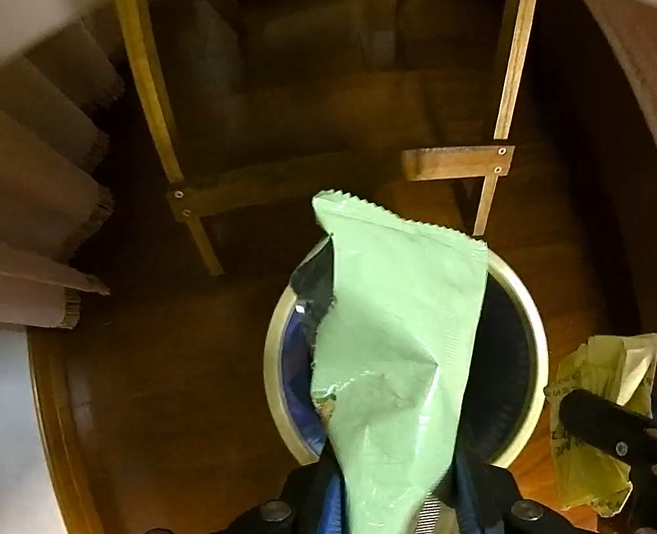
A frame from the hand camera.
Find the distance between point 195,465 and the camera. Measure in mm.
564 mm.
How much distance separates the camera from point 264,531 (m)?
0.066 m.
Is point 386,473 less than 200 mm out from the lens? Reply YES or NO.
YES.
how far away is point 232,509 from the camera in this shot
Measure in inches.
21.5 in.
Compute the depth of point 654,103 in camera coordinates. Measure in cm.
35.0 cm.
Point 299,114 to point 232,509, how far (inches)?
26.3 in.
